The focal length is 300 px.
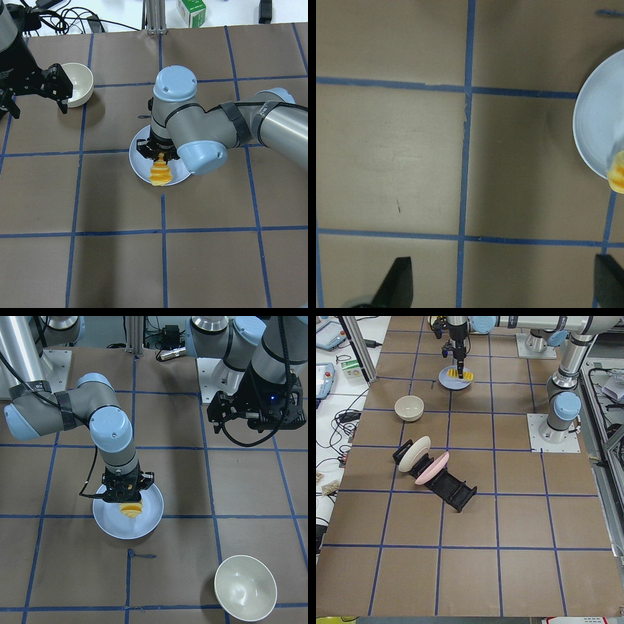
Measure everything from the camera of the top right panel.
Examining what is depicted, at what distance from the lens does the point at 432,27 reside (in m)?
0.414

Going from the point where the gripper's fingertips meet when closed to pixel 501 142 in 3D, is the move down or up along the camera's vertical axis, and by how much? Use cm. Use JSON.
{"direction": "up", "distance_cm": 7.5}

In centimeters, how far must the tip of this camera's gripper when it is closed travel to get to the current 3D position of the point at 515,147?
30.7

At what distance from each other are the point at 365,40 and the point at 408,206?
0.255 m

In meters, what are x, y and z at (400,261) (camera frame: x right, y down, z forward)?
(-0.032, 0.050, 0.139)

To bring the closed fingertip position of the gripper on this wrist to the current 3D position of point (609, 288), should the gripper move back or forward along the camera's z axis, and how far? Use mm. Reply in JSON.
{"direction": "back", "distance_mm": 33}

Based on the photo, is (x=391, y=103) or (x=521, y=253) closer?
(x=391, y=103)

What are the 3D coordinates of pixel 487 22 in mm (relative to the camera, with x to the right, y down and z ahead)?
(24, -181, 411)

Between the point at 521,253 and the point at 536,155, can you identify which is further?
the point at 521,253

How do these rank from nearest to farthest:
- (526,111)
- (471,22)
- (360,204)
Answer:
(471,22)
(526,111)
(360,204)

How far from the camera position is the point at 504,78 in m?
0.429

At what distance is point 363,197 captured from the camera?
477 mm

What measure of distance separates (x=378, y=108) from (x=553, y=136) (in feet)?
0.870

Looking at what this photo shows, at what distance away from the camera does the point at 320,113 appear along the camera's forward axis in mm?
446

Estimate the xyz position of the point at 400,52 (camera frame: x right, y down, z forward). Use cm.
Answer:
(-9.8, -14.3, 42.3)

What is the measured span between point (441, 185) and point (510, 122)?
14.4 centimetres

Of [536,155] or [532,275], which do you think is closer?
[536,155]

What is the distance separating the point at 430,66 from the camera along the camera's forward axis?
42.7 centimetres

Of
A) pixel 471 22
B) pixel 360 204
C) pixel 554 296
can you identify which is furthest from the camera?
pixel 554 296

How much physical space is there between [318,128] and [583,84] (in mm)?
398

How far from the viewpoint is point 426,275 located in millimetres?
510

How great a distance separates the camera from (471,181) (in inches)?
18.43

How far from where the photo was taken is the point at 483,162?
0.460 meters

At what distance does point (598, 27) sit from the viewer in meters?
0.411

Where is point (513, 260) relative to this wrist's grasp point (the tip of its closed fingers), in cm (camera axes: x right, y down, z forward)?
(5.6, 12.3, 34.1)

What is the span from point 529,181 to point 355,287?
1.152ft

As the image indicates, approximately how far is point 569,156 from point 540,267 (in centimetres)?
19.9
